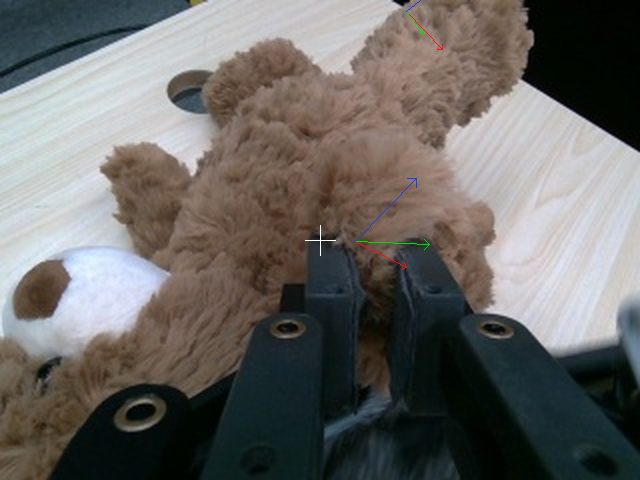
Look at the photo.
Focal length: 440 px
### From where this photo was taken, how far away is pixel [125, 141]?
305 millimeters.

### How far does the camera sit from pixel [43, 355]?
163 millimeters.

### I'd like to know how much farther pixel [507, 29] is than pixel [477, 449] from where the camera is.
145 millimeters.

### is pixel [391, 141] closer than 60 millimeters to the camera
No.

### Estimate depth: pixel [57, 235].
260 millimeters.

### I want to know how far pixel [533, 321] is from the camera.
287 millimeters.

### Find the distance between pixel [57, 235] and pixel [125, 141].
83 millimeters.

